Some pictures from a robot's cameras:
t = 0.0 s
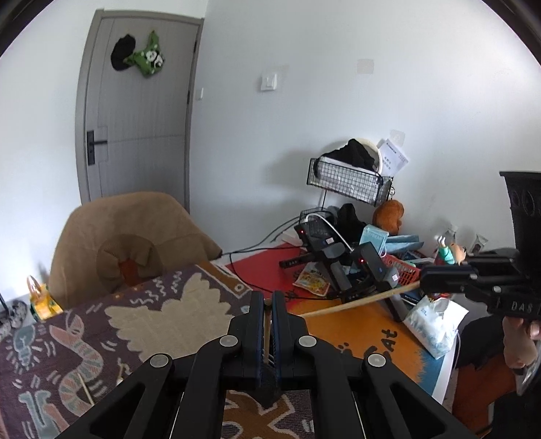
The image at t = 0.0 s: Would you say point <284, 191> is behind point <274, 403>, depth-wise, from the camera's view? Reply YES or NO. YES
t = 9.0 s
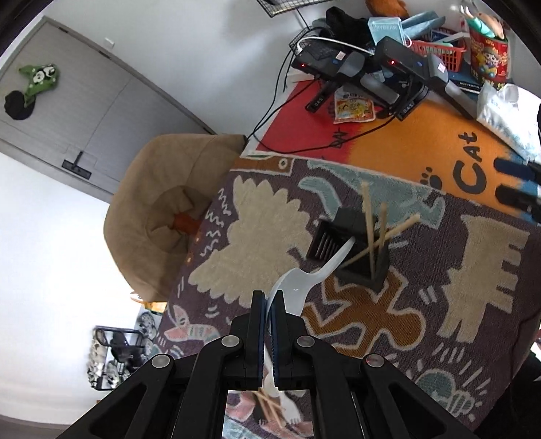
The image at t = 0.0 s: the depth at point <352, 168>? 24.4 inches
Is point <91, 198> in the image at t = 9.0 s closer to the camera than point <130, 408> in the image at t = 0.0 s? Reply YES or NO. NO
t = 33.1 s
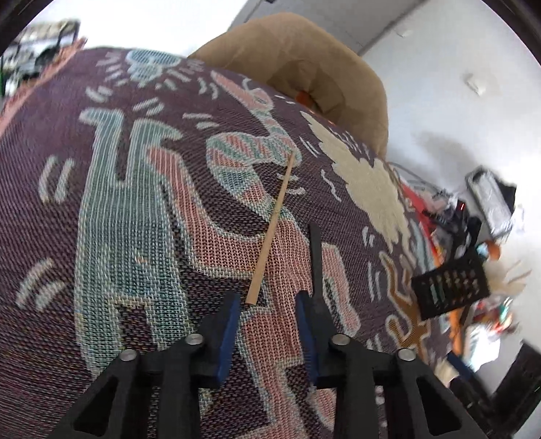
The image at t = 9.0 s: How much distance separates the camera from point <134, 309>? 61.5 inches
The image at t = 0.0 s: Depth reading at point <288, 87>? 34.5 inches
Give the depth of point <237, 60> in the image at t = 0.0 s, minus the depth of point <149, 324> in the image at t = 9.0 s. -18.1 inches
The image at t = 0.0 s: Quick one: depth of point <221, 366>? 2.5 inches
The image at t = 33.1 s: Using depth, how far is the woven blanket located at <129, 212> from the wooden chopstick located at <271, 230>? 3.9 inches
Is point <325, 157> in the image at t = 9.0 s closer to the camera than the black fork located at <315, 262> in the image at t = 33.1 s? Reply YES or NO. NO
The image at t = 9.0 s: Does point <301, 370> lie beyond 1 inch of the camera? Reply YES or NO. YES
